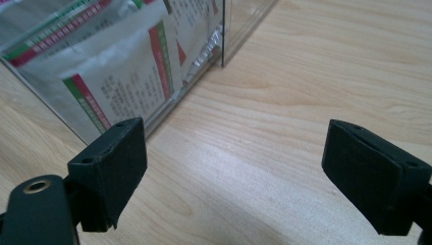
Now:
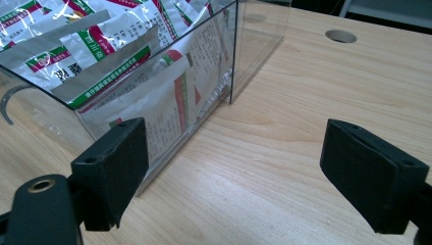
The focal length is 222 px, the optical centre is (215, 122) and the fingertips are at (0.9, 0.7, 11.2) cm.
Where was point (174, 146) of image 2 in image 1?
[158, 114]
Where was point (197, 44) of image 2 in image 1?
out of view
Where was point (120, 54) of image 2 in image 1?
out of view
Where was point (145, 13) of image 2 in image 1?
out of view
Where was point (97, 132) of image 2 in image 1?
[45, 91]
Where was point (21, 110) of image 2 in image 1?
out of view
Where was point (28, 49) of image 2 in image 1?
out of view
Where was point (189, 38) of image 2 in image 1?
out of view
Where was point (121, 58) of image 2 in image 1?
out of view
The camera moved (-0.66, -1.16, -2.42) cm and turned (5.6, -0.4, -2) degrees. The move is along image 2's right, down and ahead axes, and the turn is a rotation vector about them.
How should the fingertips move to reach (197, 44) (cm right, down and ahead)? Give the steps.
In image 1: out of view, so can't triangulate
Estimated depth ≈ 16.3 cm
Right of the camera = (x - centre x) × depth / focal length = (197 - 215) × 16.3 / 222 = -1.3 cm
Down from the camera = (y - centre y) × depth / focal length = (44 - 122) × 16.3 / 222 = -5.7 cm
Offset = (right, down, depth) - fingertips = (-1.3, -5.7, 16.3) - (0.9, 0.7, 11.2) = (-2.2, -6.4, 5.1) cm
If I closed now, would that point be between the fingertips? no
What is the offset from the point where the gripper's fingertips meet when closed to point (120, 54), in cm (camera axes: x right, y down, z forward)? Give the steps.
In image 1: out of view, so can't triangulate
Estimated depth ≈ 12.5 cm
Right of the camera = (x - centre x) × depth / focal length = (120 - 215) × 12.5 / 222 = -5.3 cm
Down from the camera = (y - centre y) × depth / focal length = (54 - 122) × 12.5 / 222 = -3.8 cm
Offset = (right, down, depth) - fingertips = (-5.3, -3.8, 12.5) - (0.9, 0.7, 11.2) = (-6.2, -4.5, 1.3) cm
If I closed now, would that point be between the fingertips? no
